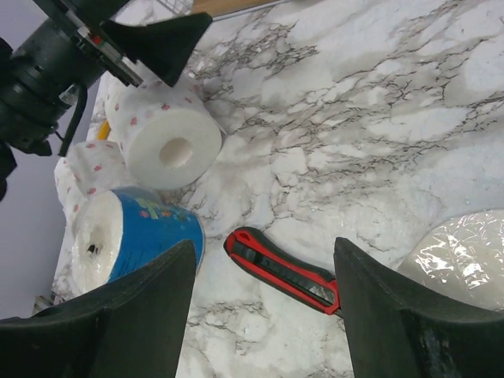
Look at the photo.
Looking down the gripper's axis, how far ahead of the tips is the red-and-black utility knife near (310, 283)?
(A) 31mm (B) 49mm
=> (B) 49mm
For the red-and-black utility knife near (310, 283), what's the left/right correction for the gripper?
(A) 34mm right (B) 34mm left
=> (A) 34mm right
